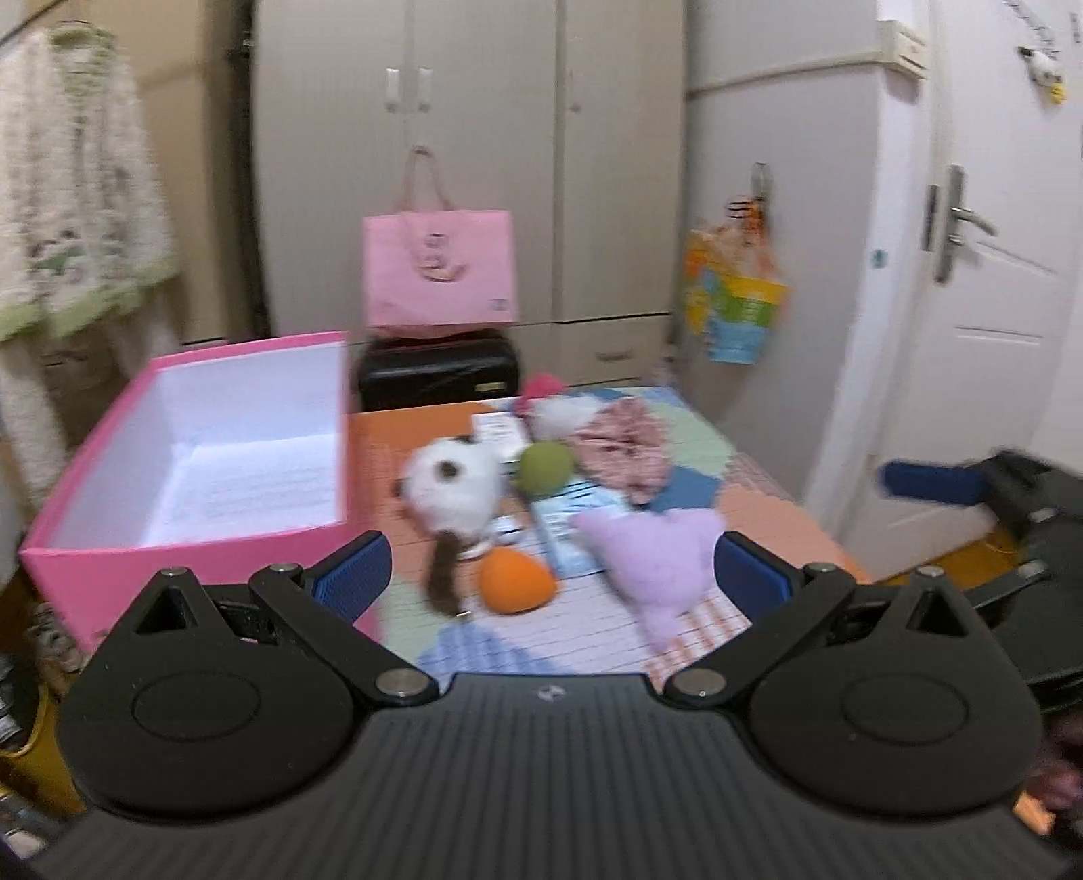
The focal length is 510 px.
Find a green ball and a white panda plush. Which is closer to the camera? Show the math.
Green ball: at (545, 466), depth ~ 37.4 cm
White panda plush: at (453, 484), depth ~ 33.7 cm
Comparison: 33.7 < 37.4
Answer: white panda plush
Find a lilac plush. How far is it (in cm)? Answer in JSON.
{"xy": [660, 558], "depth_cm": 30.1}
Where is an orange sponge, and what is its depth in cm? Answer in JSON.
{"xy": [516, 581], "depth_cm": 29.5}
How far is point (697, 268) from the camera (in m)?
1.058
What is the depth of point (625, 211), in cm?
120.3
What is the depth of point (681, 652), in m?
0.275
